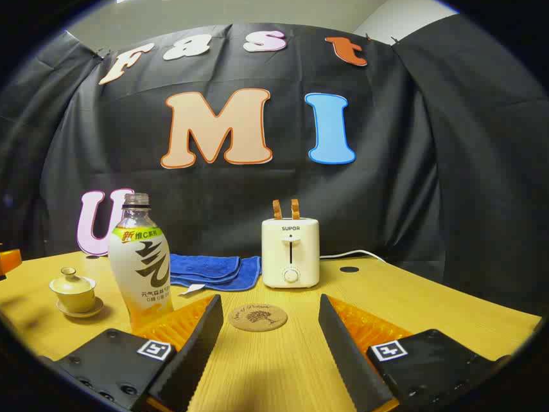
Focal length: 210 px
Operator: How far is the spot at pixel (402, 96) from me, looking through this camera, in cm? Format: JSON
Robot: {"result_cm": 60.6}
Operator: How far is the spot at pixel (304, 138) from me, looking through this camera, in cm? Format: JSON
Robot: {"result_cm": 64.5}
Operator: How far is the spot at pixel (352, 261) from me, looking through this camera, in cm? Format: JSON
Robot: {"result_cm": 57.3}
Operator: How far is the coaster near (257, 317) from me, looking through this camera, in cm? Format: JSON
Robot: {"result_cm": 27.8}
Operator: How far is the spot at pixel (319, 105) from me, looking through this camera, in cm? Format: JSON
Robot: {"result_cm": 65.0}
